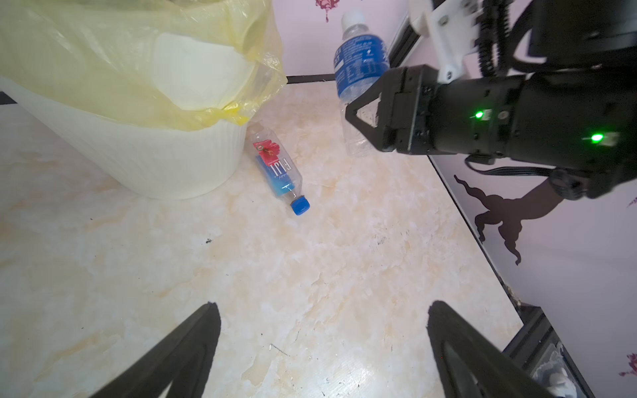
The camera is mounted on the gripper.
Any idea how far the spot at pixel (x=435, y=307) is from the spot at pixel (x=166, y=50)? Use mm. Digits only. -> 185
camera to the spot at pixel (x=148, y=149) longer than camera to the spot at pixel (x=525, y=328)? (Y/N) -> N.
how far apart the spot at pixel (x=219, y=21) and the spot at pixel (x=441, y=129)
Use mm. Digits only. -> 183
